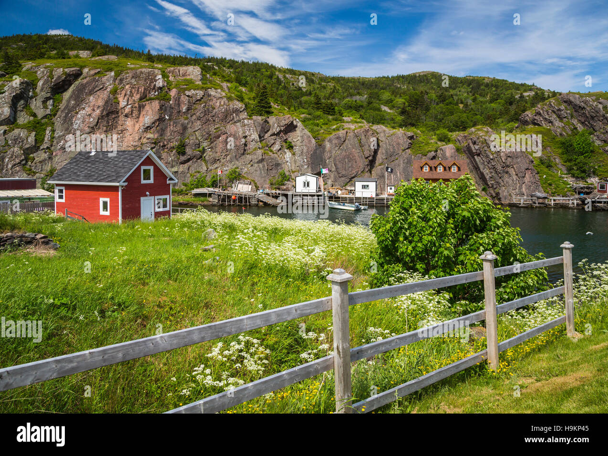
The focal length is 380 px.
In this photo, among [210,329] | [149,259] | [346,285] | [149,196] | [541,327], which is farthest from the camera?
[149,196]

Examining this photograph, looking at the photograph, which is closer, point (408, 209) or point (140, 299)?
point (140, 299)

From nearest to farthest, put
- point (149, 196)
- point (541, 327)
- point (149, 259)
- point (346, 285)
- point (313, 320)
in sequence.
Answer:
point (346, 285)
point (541, 327)
point (313, 320)
point (149, 259)
point (149, 196)

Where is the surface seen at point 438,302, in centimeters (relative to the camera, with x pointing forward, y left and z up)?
(925, -329, -181)

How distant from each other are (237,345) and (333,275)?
262 cm

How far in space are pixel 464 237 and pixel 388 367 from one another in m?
7.14

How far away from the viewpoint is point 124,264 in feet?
36.2

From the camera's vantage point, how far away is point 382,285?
1112 cm

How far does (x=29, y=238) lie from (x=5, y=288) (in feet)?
22.9

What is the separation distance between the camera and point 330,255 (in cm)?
1539

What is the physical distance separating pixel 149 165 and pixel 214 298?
2735 cm

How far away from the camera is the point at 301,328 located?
6.85 meters

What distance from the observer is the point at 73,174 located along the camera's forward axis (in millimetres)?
32068

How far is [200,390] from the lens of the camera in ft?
16.5

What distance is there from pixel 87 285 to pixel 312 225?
17.6 meters

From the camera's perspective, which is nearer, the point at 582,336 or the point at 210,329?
the point at 210,329

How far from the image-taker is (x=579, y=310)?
8.74 metres

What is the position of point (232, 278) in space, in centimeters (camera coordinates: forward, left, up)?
(1049, 196, -141)

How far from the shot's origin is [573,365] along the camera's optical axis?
5.49 m

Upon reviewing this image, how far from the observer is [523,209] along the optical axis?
7832cm

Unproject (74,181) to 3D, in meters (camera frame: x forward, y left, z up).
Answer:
(31.01, 18.76, 3.76)

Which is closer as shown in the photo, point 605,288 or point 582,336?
point 582,336
